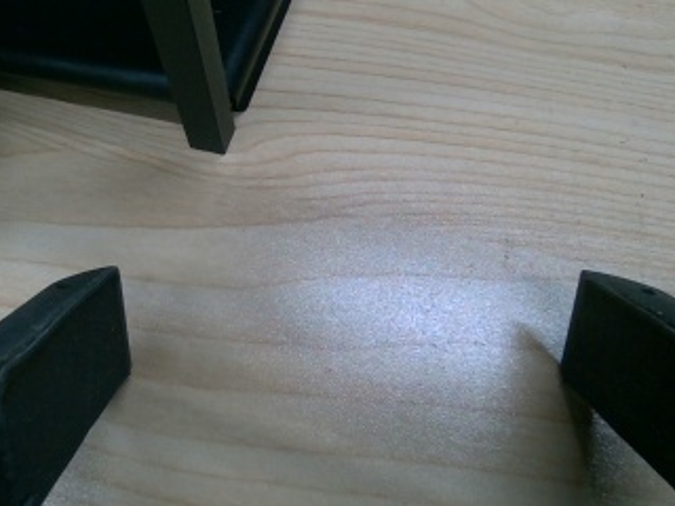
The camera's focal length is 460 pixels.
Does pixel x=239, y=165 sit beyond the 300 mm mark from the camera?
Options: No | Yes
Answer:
No
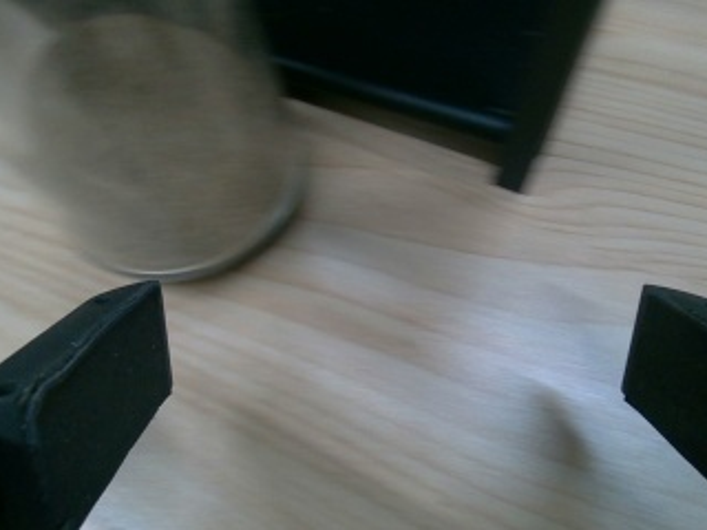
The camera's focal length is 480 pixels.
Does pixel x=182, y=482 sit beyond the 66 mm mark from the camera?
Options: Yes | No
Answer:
Yes
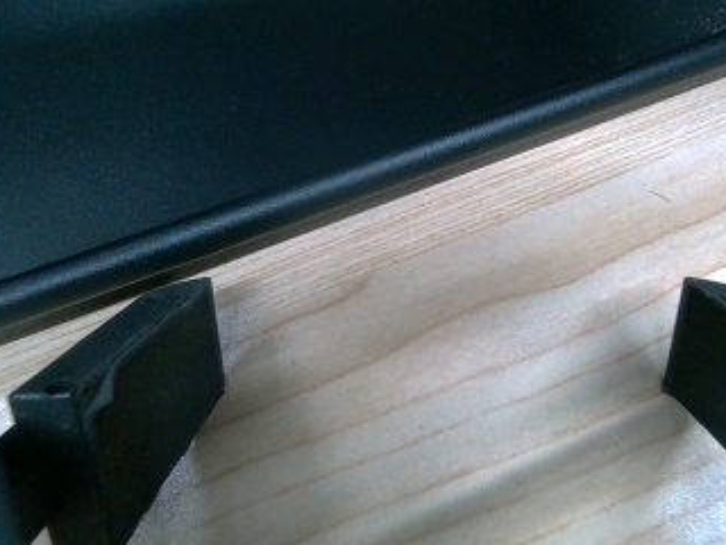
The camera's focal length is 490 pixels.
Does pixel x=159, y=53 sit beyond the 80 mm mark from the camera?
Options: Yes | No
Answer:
Yes
